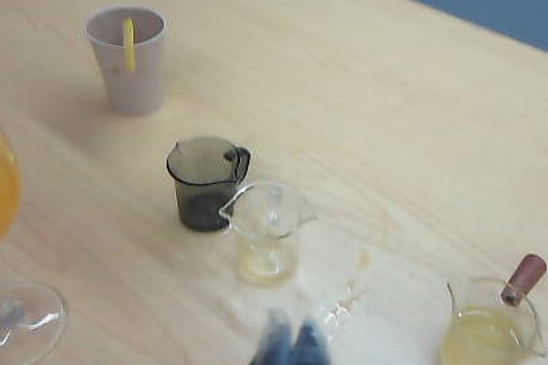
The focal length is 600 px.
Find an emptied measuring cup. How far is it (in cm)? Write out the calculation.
Position in the image: (266, 212)
Edges: (237, 241), (315, 215)
Apparent size = √((315 − 237)² + (241 − 215)²) = 82 px
Real size ≈ 7.3 cm
Distance from the camera = focal length × real size ÷ apparent size = 600 × 7.3 ÷ 82 = 53.4 cm
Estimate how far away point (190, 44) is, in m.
0.739
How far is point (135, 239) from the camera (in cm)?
50.7
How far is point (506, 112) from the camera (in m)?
0.687
